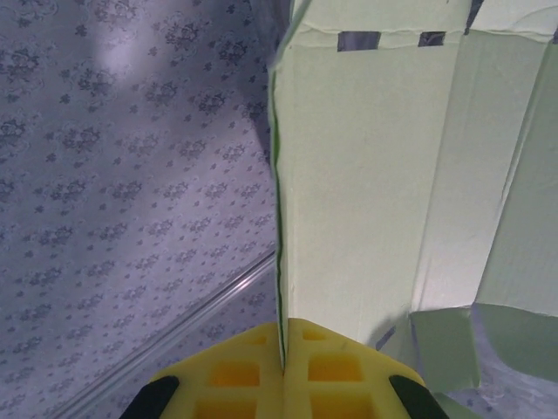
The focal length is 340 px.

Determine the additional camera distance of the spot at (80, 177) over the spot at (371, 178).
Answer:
About 0.397 m.
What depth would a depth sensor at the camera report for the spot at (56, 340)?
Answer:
About 0.671 m from the camera.
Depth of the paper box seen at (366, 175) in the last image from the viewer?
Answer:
I'd say 0.110 m.
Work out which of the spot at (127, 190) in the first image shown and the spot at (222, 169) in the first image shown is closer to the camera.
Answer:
The nearer one is the spot at (127, 190) in the first image shown.
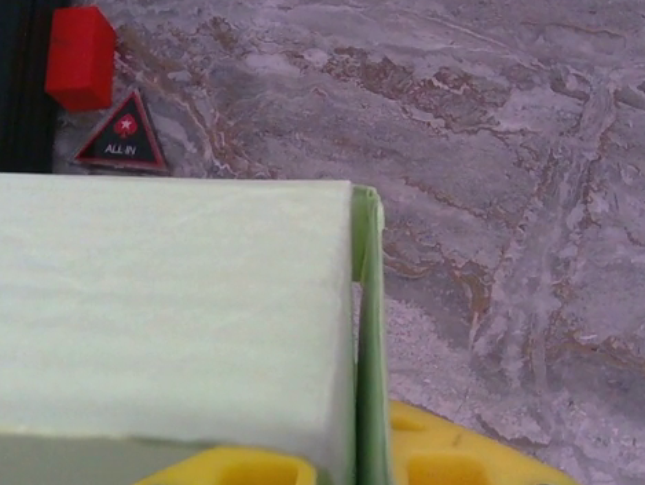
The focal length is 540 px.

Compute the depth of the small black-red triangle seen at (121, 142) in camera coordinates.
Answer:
Roughly 0.349 m from the viewpoint.
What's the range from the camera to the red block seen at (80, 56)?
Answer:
Around 0.342 m.
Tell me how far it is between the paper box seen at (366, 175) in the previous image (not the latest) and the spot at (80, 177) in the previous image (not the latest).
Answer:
About 0.517 m, straight-line.
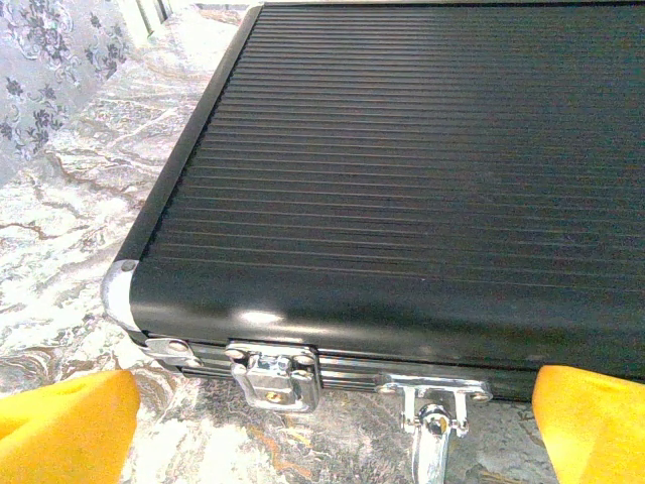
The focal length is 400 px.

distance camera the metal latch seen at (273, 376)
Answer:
0.115 m from the camera.
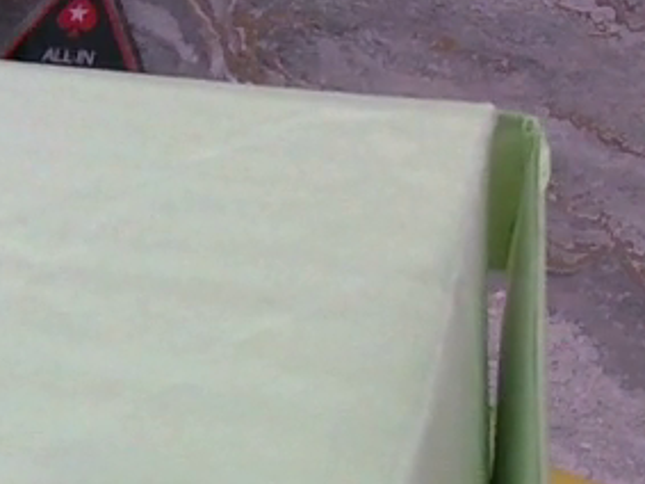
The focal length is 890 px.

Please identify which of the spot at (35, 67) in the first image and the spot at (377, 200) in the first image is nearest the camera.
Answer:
The nearer one is the spot at (377, 200) in the first image.
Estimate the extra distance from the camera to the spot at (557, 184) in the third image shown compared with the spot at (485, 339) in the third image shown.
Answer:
The gap is 0.024 m.
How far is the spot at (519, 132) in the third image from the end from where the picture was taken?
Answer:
It's roughly 0.331 m from the lens.
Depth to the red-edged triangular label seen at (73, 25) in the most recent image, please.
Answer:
Around 0.356 m.
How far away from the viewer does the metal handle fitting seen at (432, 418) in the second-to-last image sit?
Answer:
0.113 m, roughly.
